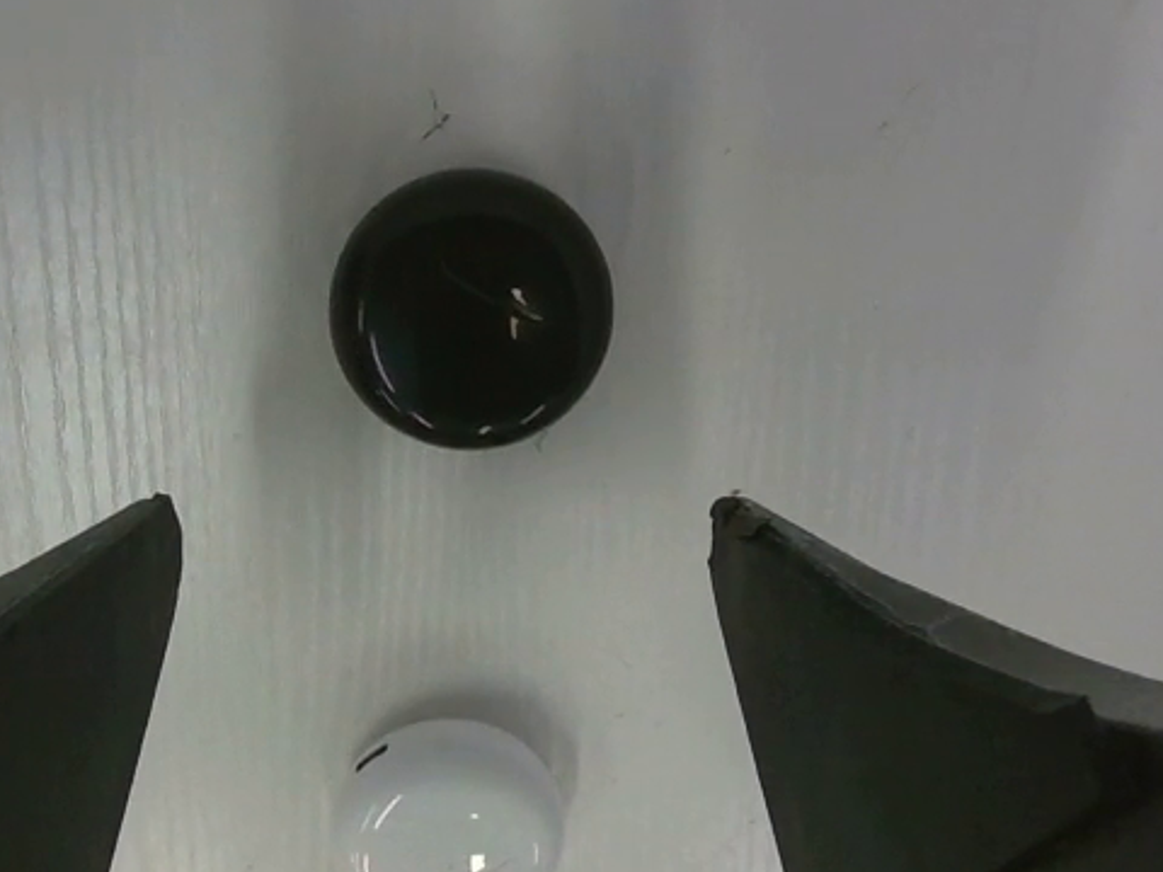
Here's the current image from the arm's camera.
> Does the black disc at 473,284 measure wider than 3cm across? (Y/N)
Y
